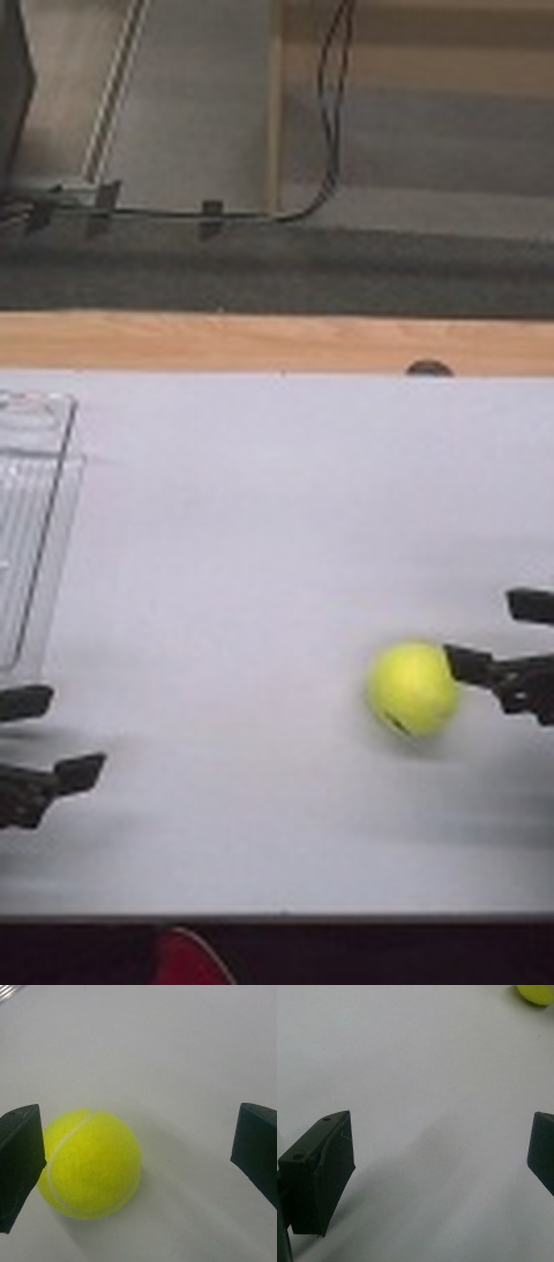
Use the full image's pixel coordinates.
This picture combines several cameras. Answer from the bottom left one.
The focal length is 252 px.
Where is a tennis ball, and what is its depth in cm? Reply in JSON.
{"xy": [90, 1163], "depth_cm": 12.6}
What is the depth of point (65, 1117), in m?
0.144
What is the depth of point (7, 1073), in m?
0.269
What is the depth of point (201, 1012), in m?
0.249
